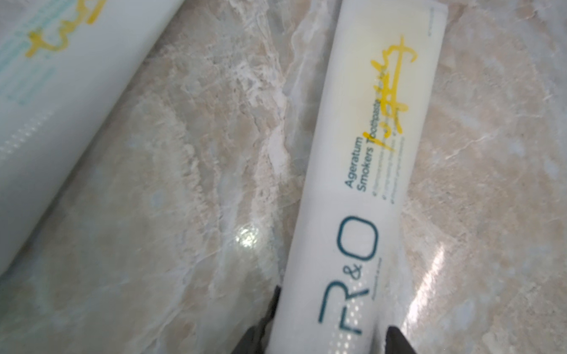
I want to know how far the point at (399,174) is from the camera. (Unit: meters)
0.099 m.
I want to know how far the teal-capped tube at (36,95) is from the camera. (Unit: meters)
0.096 m.
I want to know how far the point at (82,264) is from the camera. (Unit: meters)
0.109 m.
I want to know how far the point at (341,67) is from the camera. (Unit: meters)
0.111 m.
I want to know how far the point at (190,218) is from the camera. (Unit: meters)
0.110 m.
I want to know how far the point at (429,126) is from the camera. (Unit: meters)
0.115 m.
